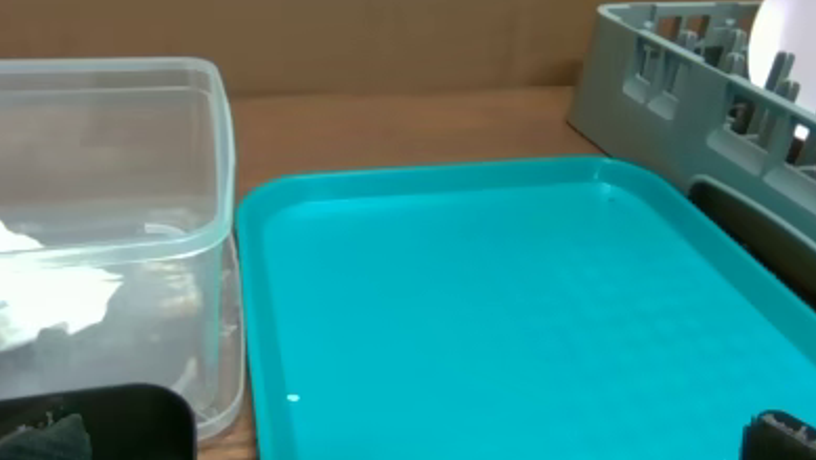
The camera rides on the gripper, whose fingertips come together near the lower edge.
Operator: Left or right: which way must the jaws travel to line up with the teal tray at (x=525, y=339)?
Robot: right
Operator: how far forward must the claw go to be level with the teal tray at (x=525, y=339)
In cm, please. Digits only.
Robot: 22.1
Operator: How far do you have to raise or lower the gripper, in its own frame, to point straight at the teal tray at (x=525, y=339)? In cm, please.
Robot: 15.4 down
